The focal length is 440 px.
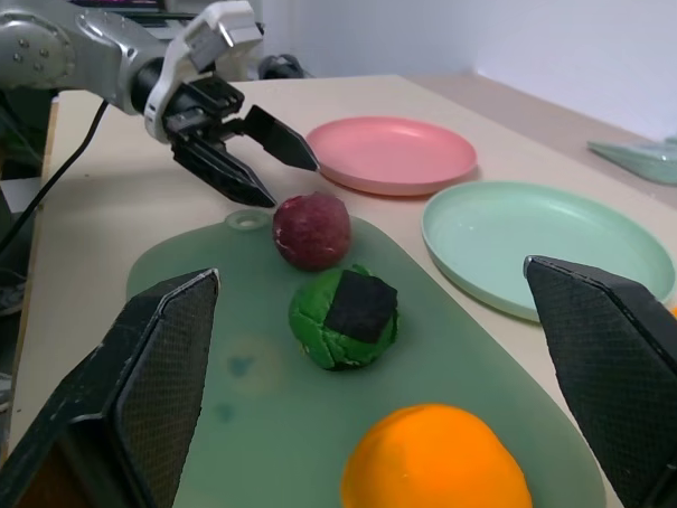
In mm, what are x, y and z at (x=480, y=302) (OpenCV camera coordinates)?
(102, 35, 316)

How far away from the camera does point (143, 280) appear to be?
31.1 cm

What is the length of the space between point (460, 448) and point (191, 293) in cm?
12.6

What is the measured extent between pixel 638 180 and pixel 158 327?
1.931 ft

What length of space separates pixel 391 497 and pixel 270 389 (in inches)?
4.20

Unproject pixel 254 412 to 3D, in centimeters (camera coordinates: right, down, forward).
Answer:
(-4.5, 8.4, 23.0)

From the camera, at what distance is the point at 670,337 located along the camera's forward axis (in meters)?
0.06

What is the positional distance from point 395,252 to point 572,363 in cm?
27.8

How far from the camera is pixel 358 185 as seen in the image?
43.2 cm

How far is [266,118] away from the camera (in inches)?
13.93

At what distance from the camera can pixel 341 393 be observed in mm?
243

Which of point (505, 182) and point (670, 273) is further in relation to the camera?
point (505, 182)

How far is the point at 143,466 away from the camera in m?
0.06

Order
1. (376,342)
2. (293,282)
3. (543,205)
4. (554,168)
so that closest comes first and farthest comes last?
(376,342) < (293,282) < (543,205) < (554,168)

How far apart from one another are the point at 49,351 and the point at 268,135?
222 millimetres

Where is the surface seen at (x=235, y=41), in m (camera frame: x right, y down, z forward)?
(-0.063, -0.131, 0.265)

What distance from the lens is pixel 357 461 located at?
0.559ft

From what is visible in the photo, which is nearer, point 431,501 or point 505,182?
point 431,501

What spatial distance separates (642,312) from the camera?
6.9cm

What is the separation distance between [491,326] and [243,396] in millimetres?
168

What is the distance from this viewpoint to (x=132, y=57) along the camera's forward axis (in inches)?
12.10

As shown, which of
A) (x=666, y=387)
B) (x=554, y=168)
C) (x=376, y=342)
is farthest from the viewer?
(x=554, y=168)

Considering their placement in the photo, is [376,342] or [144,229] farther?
[144,229]
